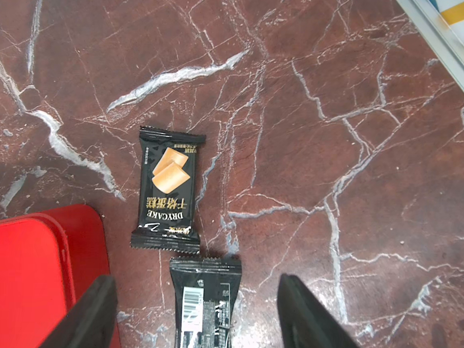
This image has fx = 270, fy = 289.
Operator: Distance from the end of the fingers to the black DRYCAKE packet at (168, 169), please. [centimeters] Reply in plain English.
Robot: Distance from the fingertips to the black DRYCAKE packet at (168, 169): 12.3 cm.
